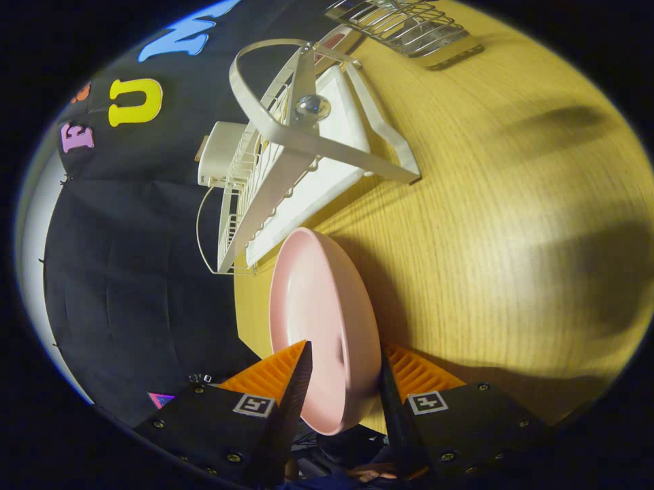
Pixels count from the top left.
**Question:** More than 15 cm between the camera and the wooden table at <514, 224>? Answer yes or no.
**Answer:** No

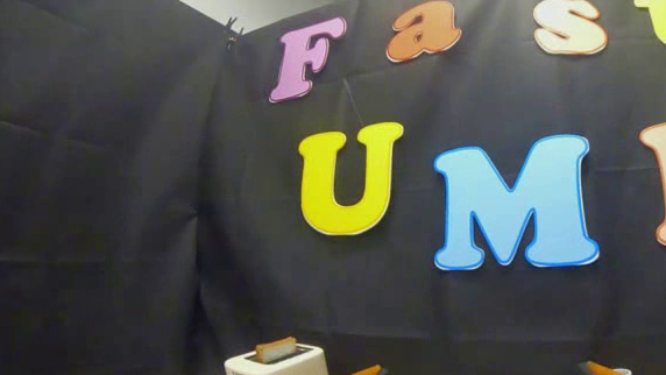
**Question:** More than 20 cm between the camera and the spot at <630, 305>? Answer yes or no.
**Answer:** Yes

